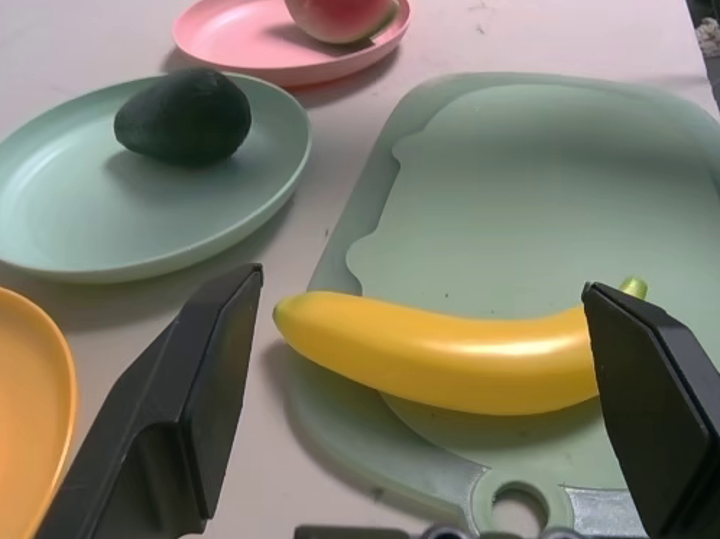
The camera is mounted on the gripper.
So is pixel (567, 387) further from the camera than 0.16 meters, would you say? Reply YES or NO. YES
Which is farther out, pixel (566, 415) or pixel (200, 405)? I'd go with pixel (566, 415).
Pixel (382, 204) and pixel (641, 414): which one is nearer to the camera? pixel (641, 414)
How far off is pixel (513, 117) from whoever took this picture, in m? The camera is 0.367 meters from pixel (513, 117).
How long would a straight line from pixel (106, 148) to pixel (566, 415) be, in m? ~0.316 meters
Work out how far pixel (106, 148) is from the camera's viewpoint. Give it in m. 0.369 meters from the camera.
